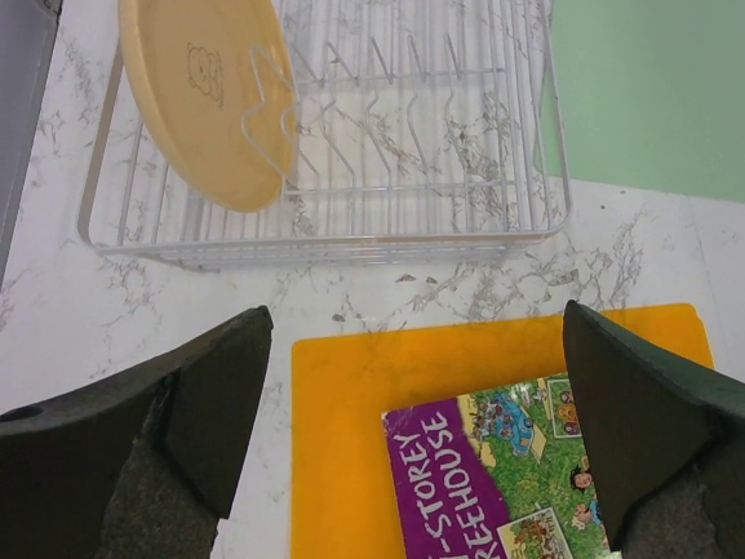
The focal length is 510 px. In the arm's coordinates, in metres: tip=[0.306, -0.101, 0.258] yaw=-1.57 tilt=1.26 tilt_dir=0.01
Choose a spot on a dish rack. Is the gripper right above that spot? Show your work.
Dish rack: at (420, 41)
Spot straight below the gripper: (434, 397)
Gap right in the picture ≈ -0.008 m
Gap up in the picture ≈ 0.332 m
Picture right, in the arm's axes = (cos(yaw), sin(yaw)) = (cos(-1.57), sin(-1.57)) = (0.001, -1.000)
Picture up, in the arm's axes = (-sin(yaw), cos(yaw)) = (1.000, 0.001)
Move = gap right * picture right + gap up * picture up = -0.008 * (0.001, -1.000) + 0.332 * (1.000, 0.001) = (0.332, 0.008) m
Goal = tip + move = (0.306, -0.101) + (0.332, 0.008) = (0.638, -0.093) m
Distance to move = sqrt(0.332^2 + 0.008^2) = 0.332 m
Lined up (within 0.02 m)? 0.332 >= 0.02, so no
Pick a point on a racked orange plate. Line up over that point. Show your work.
Racked orange plate: at (194, 8)
Spot straight below the gripper: (434, 397)
Gap right in the picture ≈ -0.157 m
Gap up in the picture ≈ 0.249 m
Picture right, in the arm's axes = (cos(yaw), sin(yaw)) = (cos(-1.57), sin(-1.57)) = (0.001, -1.000)
Picture up, in the arm's axes = (-sin(yaw), cos(yaw)) = (1.000, 0.001)
Move = gap right * picture right + gap up * picture up = -0.157 * (0.001, -1.000) + 0.249 * (1.000, 0.001) = (0.249, 0.157) m
Goal = tip + move = (0.306, -0.101) + (0.249, 0.157) = (0.555, 0.056) m
Distance to move = sqrt(0.249^2 + 0.157^2) = 0.294 m
Lined up already (within 0.02 m)? 0.294 >= 0.02, so no
